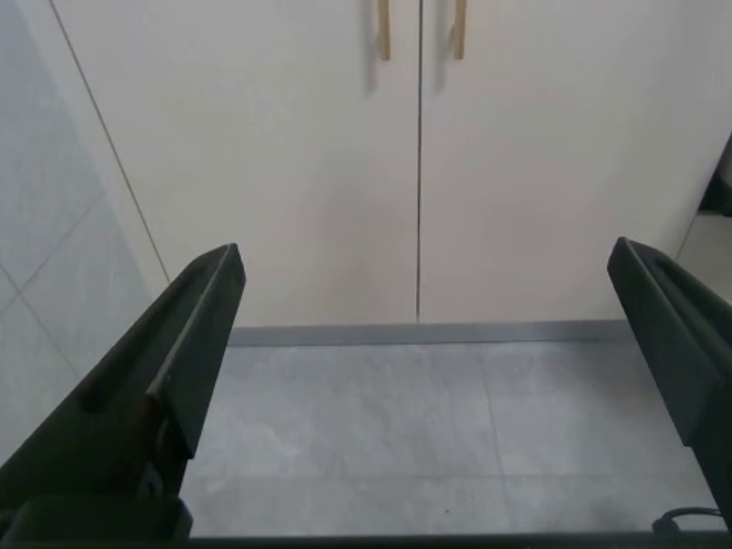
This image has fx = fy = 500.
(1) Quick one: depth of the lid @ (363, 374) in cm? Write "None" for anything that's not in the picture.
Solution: None
